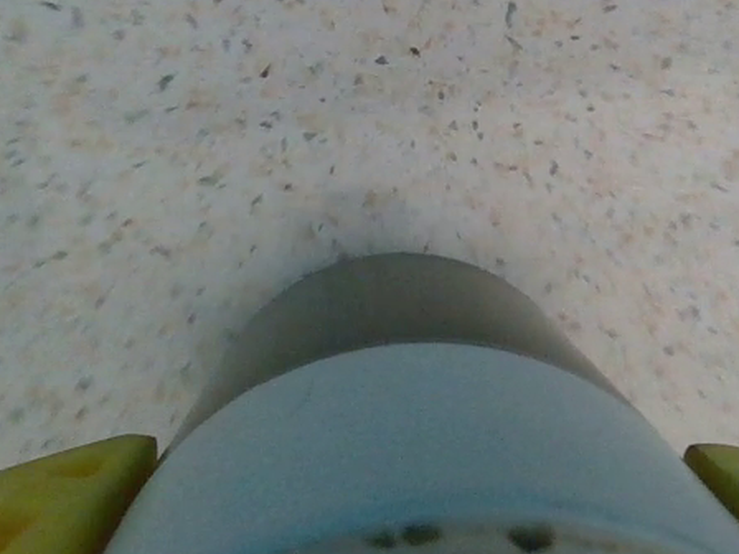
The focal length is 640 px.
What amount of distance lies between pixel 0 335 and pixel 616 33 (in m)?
0.168

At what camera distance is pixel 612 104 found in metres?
0.158

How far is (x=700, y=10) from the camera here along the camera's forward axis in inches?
6.19

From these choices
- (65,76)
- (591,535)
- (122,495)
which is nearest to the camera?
(591,535)

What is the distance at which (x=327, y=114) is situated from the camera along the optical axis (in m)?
0.156

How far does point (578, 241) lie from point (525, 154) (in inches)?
1.03

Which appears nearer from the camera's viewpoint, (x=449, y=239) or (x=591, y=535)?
(x=591, y=535)

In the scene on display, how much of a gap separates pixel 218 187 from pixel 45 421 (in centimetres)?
6.9

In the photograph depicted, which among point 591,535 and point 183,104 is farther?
point 183,104

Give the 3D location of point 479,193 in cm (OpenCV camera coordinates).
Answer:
(2.8, -2.1, 15.9)

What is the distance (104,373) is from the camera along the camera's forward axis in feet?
0.520

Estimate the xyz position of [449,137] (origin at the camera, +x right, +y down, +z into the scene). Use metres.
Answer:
(0.020, -0.035, 0.157)

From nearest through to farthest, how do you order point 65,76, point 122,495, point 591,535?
point 591,535
point 122,495
point 65,76

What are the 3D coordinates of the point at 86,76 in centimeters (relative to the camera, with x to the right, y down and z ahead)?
(-6.7, -4.7, 15.4)

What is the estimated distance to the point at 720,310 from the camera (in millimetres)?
163

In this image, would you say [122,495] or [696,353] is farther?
[696,353]

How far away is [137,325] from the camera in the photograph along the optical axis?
0.158 metres

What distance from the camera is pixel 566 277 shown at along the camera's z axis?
0.161 m

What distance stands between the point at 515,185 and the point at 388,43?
0.155 ft

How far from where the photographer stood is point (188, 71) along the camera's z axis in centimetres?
15.4

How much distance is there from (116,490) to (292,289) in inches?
2.97

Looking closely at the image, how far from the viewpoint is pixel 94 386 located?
159 mm
